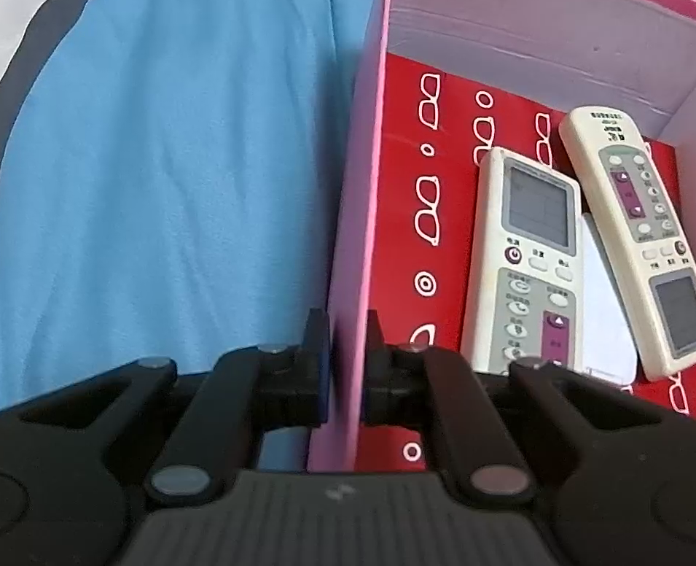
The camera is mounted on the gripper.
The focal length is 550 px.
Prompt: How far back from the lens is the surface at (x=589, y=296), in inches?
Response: 9.4 inches.

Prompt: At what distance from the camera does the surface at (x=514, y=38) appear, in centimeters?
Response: 25.0 centimeters.

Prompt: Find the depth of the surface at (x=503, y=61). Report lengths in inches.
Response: 10.4 inches.

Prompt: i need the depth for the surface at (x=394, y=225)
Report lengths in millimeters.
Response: 225 millimeters.

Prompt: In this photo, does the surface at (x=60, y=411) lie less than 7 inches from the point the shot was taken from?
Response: Yes.

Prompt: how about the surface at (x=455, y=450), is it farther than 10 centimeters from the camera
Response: No.

